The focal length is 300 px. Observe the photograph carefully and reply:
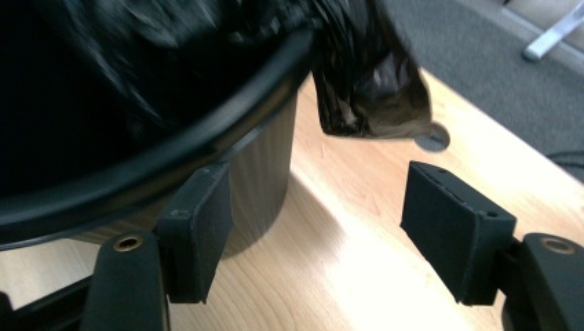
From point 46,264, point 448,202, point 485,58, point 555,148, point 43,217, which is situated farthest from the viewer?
point 485,58

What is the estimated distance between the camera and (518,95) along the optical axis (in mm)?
1212

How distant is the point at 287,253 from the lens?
0.336 m

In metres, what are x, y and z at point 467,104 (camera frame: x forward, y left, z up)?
(0.424, -0.251, 0.087)

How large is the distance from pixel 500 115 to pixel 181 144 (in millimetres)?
1371

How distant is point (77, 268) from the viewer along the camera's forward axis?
0.330 m

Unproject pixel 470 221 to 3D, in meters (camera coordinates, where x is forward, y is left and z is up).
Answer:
(0.070, -0.042, -0.013)

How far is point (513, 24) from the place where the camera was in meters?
1.387

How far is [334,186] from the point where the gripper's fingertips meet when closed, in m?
0.262

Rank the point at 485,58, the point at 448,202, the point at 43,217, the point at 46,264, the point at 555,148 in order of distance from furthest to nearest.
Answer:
the point at 485,58
the point at 555,148
the point at 46,264
the point at 43,217
the point at 448,202

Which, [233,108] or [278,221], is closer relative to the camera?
[233,108]

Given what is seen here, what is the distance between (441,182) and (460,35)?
1.583 m

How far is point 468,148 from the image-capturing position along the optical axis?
394 mm

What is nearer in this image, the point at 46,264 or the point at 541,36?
the point at 46,264

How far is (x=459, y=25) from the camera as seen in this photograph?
1.385m

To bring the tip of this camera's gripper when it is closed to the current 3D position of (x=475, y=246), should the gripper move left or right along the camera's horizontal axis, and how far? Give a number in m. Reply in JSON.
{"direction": "right", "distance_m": 0.034}

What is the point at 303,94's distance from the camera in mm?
431

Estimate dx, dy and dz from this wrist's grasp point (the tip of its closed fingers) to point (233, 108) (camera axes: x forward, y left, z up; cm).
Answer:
(2.5, 3.5, 3.2)

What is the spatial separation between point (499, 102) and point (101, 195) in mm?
1434

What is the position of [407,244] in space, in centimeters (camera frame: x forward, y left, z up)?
(33.9, -13.1, -9.1)

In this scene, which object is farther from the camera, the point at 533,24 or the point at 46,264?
the point at 533,24

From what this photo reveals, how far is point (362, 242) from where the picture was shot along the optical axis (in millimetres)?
341

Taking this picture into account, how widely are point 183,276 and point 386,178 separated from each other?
0.338 m

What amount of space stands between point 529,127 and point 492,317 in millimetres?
1144

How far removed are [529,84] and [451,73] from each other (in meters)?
0.321

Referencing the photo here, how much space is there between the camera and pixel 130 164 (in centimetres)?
12.9

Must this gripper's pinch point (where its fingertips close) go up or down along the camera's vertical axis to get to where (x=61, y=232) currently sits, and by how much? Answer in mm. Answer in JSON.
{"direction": "down", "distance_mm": 22}
